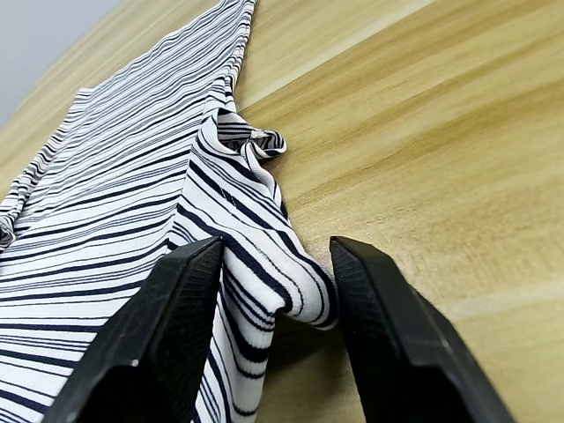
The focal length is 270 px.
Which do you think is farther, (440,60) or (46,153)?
(46,153)

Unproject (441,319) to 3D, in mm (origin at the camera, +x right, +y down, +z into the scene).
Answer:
(35, 20, 58)

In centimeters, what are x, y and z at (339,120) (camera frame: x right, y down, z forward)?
(3.0, -5.5, 13.8)

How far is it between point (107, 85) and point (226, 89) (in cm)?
25.6

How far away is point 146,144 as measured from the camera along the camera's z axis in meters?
0.214

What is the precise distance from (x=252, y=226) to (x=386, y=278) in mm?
63

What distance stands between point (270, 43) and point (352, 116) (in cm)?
11.7

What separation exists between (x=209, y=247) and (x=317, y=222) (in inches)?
2.07

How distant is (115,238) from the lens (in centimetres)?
16.9

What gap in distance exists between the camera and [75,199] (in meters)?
0.223

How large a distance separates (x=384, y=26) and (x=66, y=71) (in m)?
0.646

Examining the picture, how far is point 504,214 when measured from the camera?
0.088 metres

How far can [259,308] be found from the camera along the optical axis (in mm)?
83

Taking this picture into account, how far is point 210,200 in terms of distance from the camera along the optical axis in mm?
136

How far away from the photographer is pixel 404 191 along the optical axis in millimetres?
106

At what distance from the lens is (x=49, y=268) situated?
7.61 inches

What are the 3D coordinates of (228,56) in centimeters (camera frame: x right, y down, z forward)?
(-4.2, -13.6, 21.4)

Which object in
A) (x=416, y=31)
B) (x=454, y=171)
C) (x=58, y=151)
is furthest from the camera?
(x=58, y=151)

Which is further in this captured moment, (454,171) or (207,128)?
(207,128)

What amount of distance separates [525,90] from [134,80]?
1.135 feet

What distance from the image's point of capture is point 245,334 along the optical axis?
0.086 metres

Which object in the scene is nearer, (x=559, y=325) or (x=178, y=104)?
(x=559, y=325)

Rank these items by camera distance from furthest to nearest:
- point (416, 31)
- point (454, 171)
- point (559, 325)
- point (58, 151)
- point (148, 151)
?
point (58, 151), point (148, 151), point (416, 31), point (454, 171), point (559, 325)
